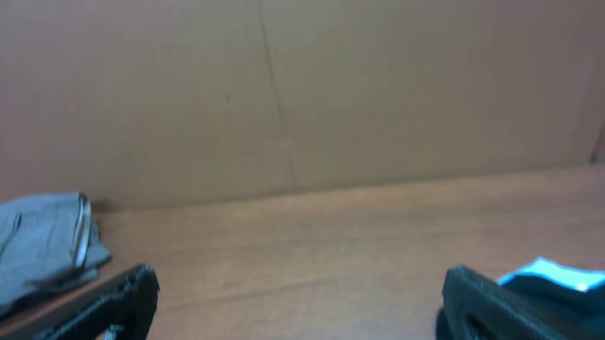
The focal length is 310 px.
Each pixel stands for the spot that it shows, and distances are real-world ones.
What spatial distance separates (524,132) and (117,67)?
85.0 centimetres

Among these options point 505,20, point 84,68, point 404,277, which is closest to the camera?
point 404,277

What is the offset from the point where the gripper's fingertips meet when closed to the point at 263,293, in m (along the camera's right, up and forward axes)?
(-0.061, -0.173, 0.416)

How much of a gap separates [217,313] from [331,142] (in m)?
0.401

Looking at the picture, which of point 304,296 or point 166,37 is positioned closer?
point 304,296

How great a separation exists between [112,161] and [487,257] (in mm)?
802

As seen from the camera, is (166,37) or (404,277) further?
(166,37)

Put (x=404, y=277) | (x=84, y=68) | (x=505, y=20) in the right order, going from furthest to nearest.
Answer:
(x=84, y=68) > (x=505, y=20) > (x=404, y=277)

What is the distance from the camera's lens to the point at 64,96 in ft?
2.107

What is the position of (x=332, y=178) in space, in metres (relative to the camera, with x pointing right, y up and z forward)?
(0.077, -0.024, 0.729)

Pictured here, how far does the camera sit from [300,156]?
700mm

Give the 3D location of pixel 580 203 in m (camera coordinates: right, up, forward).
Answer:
(0.519, -0.064, 0.560)

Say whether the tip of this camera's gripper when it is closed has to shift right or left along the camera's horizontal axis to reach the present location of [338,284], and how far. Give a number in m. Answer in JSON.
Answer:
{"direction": "right", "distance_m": 0.064}

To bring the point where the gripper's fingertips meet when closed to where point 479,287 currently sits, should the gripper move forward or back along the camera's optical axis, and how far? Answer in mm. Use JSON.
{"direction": "back", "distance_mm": 18}

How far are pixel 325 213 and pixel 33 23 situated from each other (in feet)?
2.200

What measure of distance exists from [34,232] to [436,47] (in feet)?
2.812

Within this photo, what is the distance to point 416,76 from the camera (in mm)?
597

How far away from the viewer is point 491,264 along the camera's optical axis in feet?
1.581

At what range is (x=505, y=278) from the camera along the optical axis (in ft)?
1.494

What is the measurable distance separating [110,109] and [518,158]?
0.902 m

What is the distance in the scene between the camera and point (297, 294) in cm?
49.8

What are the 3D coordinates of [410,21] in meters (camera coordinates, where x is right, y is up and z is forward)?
(0.199, 0.265, 0.547)

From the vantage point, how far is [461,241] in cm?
53.3

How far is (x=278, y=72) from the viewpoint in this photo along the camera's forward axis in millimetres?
602

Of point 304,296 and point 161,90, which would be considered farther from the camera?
point 161,90

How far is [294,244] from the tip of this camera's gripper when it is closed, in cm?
51.5

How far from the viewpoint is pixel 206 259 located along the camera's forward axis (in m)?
0.602
